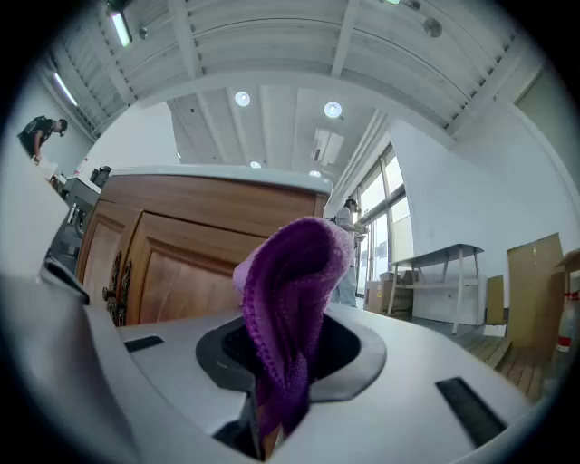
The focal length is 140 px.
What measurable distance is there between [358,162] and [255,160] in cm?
416.7

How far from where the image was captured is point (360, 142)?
3809mm

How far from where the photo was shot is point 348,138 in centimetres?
390.1

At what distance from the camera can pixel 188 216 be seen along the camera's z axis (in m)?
0.16

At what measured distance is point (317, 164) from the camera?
5.18m

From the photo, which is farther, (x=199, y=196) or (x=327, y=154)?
(x=327, y=154)

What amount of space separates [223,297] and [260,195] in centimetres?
13.5

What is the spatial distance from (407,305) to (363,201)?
379.6 centimetres

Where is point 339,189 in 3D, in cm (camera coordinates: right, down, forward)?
(206.4, -196.0, 579.0)

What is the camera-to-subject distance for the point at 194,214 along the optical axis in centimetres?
16.3

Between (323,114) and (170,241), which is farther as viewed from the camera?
(323,114)

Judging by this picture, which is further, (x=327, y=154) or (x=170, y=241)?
(x=327, y=154)

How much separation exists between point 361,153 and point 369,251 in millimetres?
3278

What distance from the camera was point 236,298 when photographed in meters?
0.14

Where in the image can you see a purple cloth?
(291, 307)

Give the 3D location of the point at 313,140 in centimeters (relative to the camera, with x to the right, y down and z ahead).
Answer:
(70.6, -327.9, 427.8)

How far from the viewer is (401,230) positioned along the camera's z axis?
8.393 ft

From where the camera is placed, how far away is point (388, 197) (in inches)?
119.05
